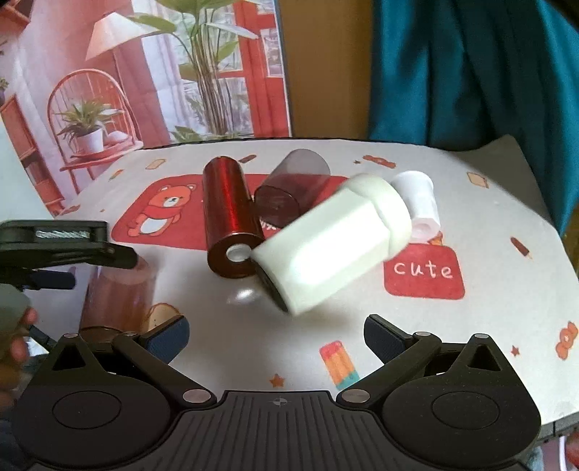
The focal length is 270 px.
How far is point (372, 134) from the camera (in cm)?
47.9
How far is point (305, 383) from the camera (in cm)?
19.4
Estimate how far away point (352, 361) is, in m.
0.20
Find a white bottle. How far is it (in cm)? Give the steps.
Pixel: (362, 226)
Edge pixels: (312, 208), (356, 278)
Span in the image = sqrt((356 - 312)**2 + (278 - 208)**2) = 83 px
Real span ~ 6.9 cm
Distance from the camera = focal length * real span / span in the image = 270 * 6.9 / 83 = 22.4 cm
